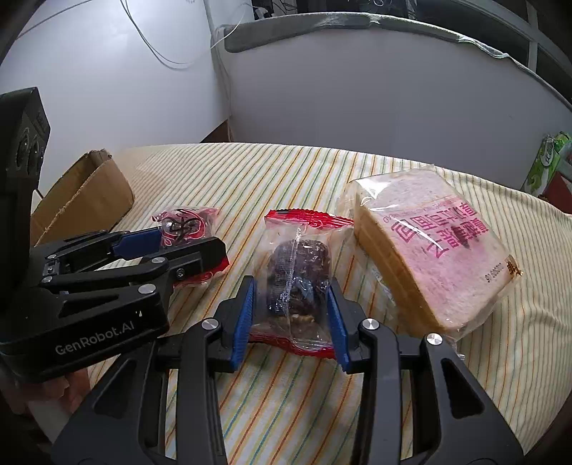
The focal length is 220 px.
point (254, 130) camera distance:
0.70 m
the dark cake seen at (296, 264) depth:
0.10 m
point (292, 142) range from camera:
0.70 m
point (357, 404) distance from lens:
0.08 m
